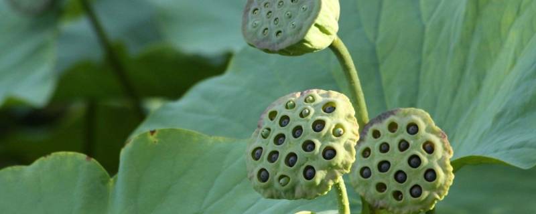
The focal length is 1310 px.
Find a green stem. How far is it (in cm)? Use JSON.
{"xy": [351, 80], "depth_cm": 109.9}
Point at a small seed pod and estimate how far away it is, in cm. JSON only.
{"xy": [302, 146], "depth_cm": 99.8}
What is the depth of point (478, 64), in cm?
131.3
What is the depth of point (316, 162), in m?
0.989
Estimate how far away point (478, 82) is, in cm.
131.1
